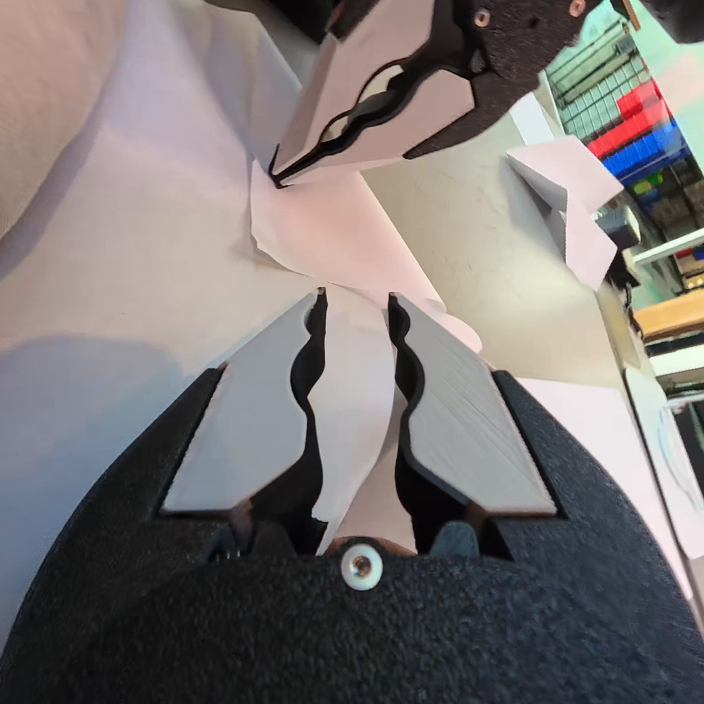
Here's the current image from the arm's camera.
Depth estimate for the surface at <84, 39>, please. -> About 9.3 cm
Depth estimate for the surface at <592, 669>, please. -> About 4.4 cm
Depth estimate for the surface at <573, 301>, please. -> About 43.5 cm
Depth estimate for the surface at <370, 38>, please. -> About 14.3 cm
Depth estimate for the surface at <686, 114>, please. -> About 336.1 cm
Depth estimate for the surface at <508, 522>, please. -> About 6.3 cm
